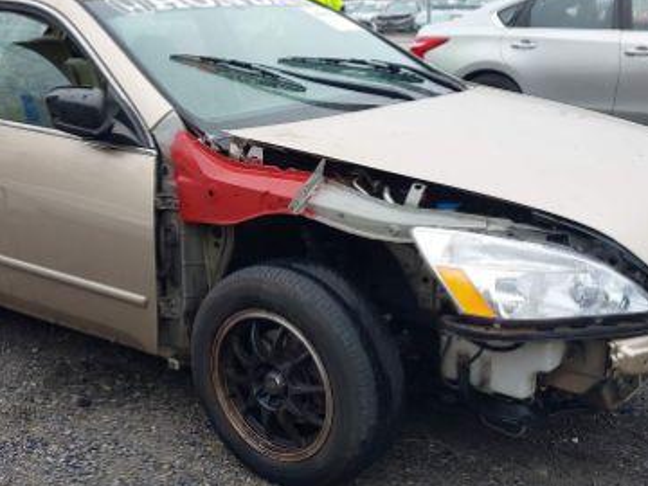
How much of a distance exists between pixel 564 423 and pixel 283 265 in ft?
4.44

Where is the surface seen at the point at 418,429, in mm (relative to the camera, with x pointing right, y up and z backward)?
(353, -698, -3669)

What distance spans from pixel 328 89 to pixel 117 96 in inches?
33.5

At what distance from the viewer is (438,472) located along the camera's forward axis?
3341 mm

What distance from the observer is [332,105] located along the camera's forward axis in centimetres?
371

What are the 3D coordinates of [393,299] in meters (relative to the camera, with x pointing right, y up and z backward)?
(0.22, -0.18, -3.17)

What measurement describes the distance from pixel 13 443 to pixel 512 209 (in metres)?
1.97

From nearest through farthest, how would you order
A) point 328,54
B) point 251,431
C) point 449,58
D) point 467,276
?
1. point 467,276
2. point 251,431
3. point 328,54
4. point 449,58

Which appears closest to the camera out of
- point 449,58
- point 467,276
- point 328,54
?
point 467,276

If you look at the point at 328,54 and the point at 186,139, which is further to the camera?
the point at 328,54

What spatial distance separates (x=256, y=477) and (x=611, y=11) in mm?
6310

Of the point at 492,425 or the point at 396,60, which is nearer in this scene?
the point at 492,425

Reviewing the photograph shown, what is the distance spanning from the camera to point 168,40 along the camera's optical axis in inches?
149

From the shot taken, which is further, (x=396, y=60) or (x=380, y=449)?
(x=396, y=60)

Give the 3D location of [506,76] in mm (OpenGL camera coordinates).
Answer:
(1576, 1437, -8724)

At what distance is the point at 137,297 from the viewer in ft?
11.4

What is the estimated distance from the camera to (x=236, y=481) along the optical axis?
3.25 metres

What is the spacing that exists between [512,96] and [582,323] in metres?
1.74

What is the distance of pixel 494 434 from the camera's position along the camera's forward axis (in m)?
3.64

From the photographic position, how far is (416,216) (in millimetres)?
2880

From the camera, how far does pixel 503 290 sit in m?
2.73

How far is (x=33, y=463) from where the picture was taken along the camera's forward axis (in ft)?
11.0

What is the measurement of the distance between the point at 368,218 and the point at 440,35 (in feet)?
21.3
